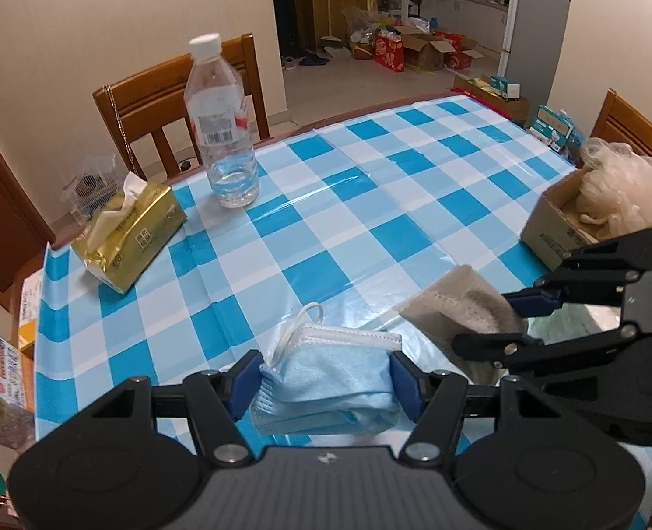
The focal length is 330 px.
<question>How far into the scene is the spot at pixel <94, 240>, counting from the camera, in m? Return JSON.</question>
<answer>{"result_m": 0.314}</answer>
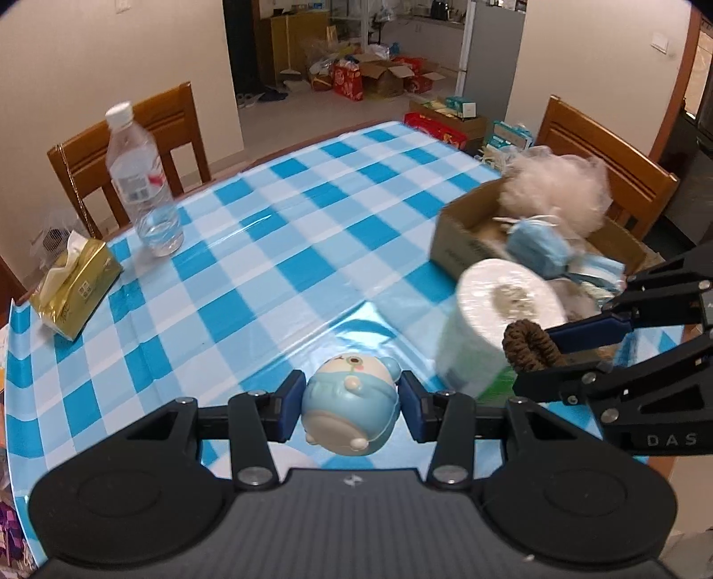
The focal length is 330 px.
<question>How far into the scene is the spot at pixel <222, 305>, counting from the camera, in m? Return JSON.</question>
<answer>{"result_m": 0.370}</answer>
